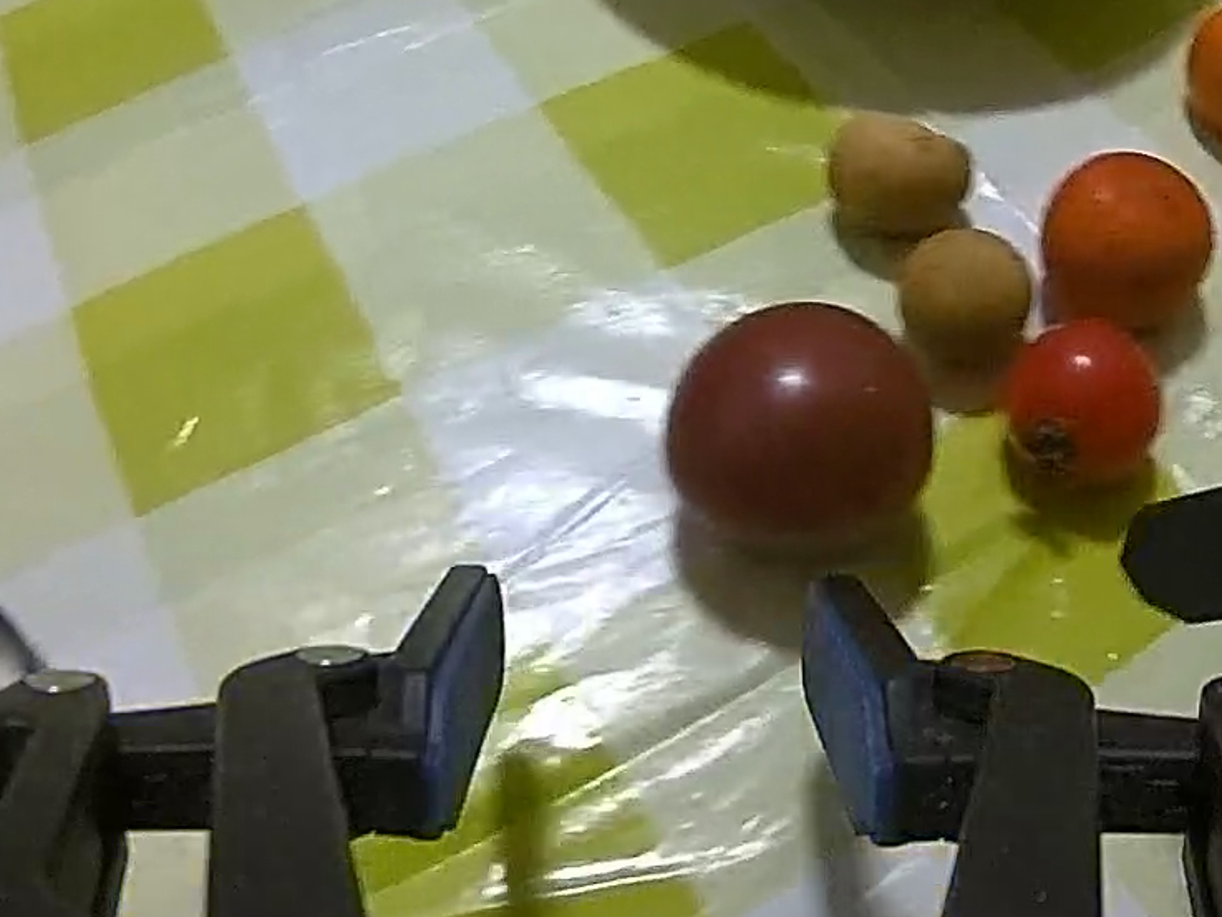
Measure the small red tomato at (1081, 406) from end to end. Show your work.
Actual span ≈ 2.8 cm
Endpoints: (1081, 320), (1081, 483)
Apparent span = 483 - 320 = 163 px
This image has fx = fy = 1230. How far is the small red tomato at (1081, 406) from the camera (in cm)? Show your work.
Depth = focal length × actual span / apparent span = 1230 × 2.8 / 163 = 21.1 cm
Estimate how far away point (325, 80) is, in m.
0.279
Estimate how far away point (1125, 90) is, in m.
0.269
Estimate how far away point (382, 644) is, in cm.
19.6
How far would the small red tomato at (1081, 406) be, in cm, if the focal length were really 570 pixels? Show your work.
Depth = focal length × actual span / apparent span = 570 × 2.8 / 163 = 9.8 cm
